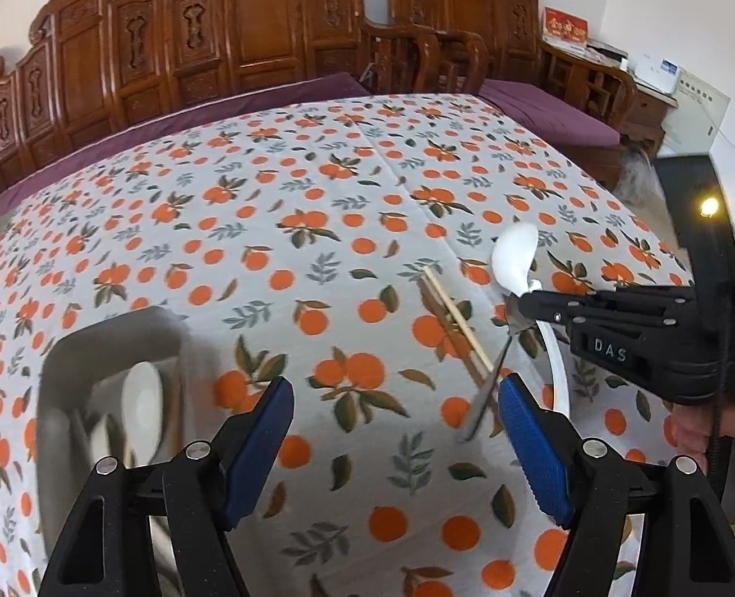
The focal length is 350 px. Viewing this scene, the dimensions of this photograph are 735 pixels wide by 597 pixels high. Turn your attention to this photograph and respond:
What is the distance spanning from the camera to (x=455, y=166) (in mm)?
395

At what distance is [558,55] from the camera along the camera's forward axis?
997 millimetres

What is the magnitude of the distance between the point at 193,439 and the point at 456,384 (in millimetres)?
173

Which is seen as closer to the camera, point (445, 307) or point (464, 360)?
point (464, 360)

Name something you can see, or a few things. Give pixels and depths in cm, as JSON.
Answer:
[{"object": "white spoon", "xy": [514, 258], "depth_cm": 23.3}, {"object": "steel utensil box", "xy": [111, 408], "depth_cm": 18.9}, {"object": "orange-print cloth", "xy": [341, 224], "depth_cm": 31.6}]

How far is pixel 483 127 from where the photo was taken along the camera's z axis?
496 mm

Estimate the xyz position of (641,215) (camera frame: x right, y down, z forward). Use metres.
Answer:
(1.309, -0.401, 1.242)

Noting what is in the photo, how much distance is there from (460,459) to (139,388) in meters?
0.205

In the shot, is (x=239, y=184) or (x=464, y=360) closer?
(x=464, y=360)

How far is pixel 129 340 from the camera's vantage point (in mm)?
191

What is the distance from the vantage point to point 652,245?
1.031 ft

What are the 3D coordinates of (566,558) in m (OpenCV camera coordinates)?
(0.033, 0.046, 0.040)

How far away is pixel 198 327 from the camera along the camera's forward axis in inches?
9.46

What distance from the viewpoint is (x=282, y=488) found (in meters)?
0.170

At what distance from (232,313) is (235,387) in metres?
0.062

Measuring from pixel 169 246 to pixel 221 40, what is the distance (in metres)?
1.030

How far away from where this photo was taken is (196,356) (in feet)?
0.729

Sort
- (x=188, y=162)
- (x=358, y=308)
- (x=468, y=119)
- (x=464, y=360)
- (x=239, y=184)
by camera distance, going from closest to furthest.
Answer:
(x=464, y=360)
(x=358, y=308)
(x=239, y=184)
(x=188, y=162)
(x=468, y=119)
